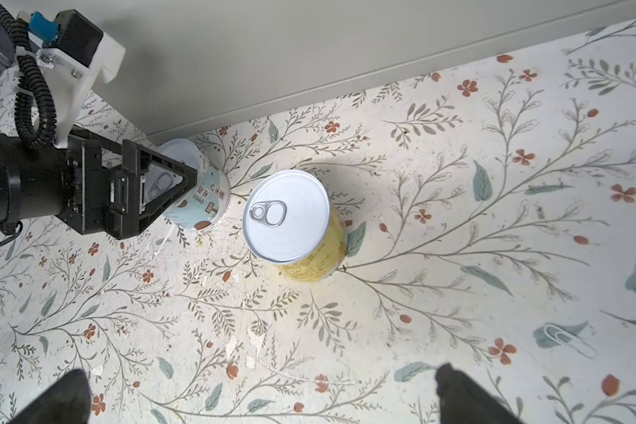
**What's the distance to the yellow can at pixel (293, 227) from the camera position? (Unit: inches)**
Roughly 10.9 in from the viewpoint.

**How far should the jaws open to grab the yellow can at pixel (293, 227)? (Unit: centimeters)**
I'd say 7.1 cm.

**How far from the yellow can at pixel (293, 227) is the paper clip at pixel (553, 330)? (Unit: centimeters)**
The distance is about 18.3 cm.

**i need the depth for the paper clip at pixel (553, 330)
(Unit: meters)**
The depth is 0.232 m.

